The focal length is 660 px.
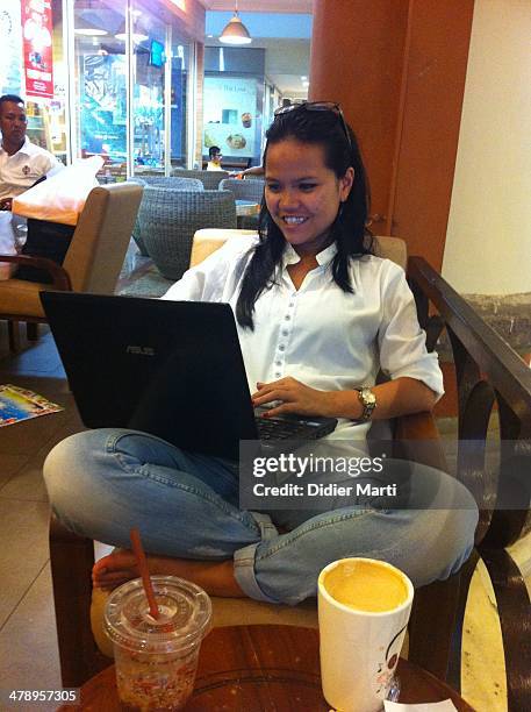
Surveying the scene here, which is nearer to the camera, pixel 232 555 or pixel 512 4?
pixel 232 555

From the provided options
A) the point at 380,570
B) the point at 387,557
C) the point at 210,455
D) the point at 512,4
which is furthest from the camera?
the point at 512,4

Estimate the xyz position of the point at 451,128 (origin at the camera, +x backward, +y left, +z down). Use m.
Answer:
(-2.12, -0.60, -0.73)

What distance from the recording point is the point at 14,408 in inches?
109

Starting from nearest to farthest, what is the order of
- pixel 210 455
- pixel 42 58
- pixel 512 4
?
pixel 210 455
pixel 512 4
pixel 42 58

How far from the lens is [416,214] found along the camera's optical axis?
2229 millimetres

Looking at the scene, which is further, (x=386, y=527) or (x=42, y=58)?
(x=42, y=58)

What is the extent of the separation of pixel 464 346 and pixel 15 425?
6.38 feet

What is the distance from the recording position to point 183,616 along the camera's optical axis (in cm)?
73

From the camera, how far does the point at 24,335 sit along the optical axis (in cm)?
375

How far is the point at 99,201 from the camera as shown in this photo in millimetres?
2877

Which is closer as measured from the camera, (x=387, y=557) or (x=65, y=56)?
(x=387, y=557)

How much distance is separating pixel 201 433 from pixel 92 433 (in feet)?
0.60

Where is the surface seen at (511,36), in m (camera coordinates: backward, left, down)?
(-2.05, -0.76, -0.99)

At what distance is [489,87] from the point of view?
2098 millimetres

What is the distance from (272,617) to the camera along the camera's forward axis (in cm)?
101

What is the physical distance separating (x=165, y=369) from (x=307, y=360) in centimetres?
41

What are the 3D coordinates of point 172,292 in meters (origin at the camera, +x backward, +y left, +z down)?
(-1.53, 0.21, -0.15)

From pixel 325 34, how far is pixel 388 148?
42 cm

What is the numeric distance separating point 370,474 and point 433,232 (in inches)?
50.1

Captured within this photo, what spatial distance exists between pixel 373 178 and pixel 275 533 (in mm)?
1538

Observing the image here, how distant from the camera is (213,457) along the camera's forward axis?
1.20 m

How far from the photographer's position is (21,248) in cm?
308
